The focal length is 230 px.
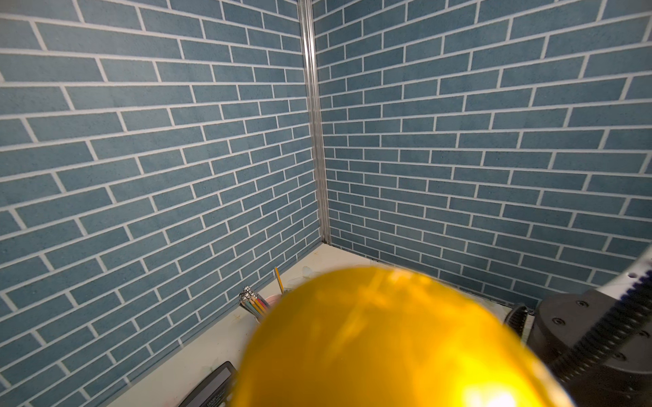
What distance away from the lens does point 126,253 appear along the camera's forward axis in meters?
0.496

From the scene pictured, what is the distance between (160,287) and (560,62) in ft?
3.202

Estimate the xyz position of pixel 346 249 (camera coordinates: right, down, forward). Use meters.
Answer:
(0.124, 0.133, 1.014)

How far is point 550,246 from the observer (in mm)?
557

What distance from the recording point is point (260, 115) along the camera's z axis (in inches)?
27.04

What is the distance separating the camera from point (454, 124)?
0.588m

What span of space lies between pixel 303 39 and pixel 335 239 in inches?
28.15

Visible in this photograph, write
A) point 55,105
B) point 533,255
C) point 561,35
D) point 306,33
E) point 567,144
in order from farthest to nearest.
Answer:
point 306,33
point 533,255
point 567,144
point 561,35
point 55,105

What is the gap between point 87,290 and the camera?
1.493ft

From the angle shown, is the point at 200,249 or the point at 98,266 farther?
the point at 200,249

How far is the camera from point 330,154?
879 mm

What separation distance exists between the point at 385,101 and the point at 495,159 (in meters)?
0.324

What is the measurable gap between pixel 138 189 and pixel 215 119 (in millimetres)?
237

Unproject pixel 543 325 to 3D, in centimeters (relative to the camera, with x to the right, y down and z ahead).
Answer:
(16.3, 7.2, 16.5)

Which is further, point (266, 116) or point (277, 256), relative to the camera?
point (277, 256)

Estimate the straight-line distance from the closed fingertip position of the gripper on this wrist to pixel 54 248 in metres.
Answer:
0.571

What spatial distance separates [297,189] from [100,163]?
1.809 ft

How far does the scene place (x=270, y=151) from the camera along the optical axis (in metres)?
0.746

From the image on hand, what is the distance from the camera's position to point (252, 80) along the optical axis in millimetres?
644

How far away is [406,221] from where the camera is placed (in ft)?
2.551

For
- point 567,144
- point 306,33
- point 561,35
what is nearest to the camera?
point 561,35

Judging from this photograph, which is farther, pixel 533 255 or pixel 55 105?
pixel 533 255

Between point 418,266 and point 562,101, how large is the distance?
21.15 inches

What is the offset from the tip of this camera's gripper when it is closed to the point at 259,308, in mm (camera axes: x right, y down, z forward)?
(-131, 136, 409)

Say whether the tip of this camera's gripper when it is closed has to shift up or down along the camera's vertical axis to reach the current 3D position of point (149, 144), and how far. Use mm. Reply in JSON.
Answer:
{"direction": "up", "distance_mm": 200}

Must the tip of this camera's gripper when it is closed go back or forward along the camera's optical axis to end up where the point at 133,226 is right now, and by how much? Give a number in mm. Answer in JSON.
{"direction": "forward", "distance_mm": 402}

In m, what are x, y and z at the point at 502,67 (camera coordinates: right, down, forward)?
(0.400, -0.307, 0.495)
